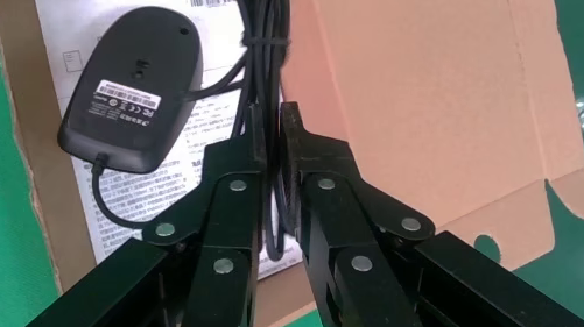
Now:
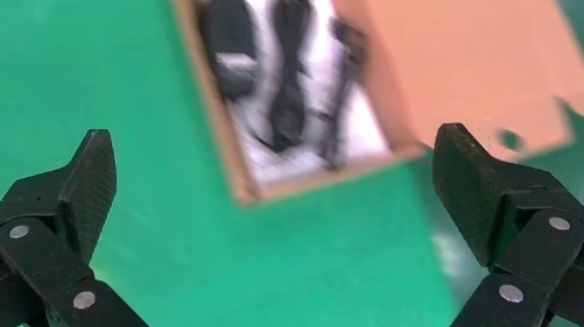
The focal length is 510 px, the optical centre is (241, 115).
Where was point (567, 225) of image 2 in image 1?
on the gripper
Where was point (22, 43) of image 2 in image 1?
out of view
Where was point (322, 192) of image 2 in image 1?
out of view
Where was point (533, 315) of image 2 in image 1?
on the gripper
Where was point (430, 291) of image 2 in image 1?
out of view
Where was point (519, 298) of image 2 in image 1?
on the gripper
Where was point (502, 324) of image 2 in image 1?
on the gripper
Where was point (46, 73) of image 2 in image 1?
out of view
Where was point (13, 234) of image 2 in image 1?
on the gripper
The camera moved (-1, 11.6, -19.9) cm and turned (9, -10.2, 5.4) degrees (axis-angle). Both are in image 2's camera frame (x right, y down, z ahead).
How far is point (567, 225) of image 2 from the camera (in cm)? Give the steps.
Same point in image 1: it moves with the camera, so can't triangulate
Depth by eye ≈ 9.8 cm
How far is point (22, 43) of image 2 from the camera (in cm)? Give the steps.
Same point in image 1: out of view, so can't triangulate
Depth by eye ≈ 44.3 cm
